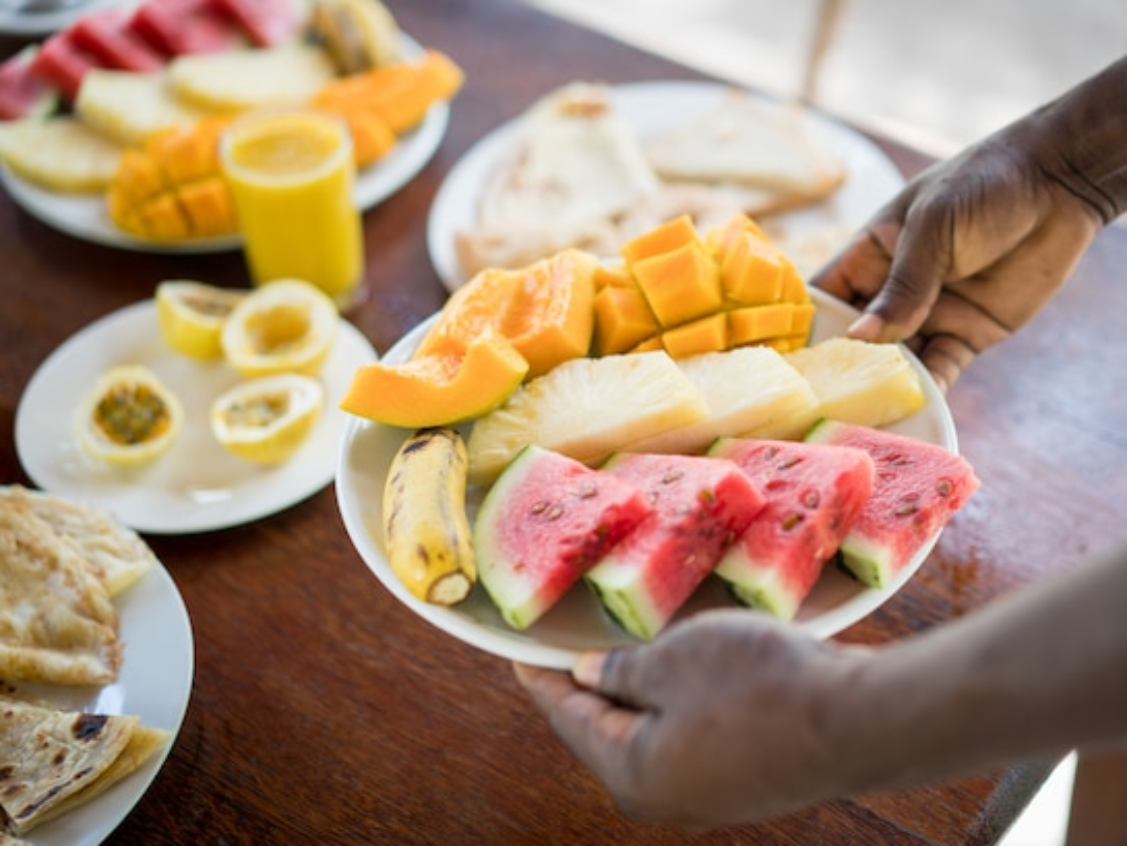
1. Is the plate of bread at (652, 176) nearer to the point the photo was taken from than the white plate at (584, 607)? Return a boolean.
False
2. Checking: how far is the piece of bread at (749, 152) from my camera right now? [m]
1.024
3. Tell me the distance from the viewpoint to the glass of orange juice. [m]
0.901
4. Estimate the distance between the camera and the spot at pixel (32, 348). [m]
0.913
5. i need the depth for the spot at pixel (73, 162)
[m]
0.999
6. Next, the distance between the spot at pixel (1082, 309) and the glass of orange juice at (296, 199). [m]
0.417
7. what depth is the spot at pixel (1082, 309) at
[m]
0.941
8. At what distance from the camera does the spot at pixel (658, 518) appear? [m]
0.653
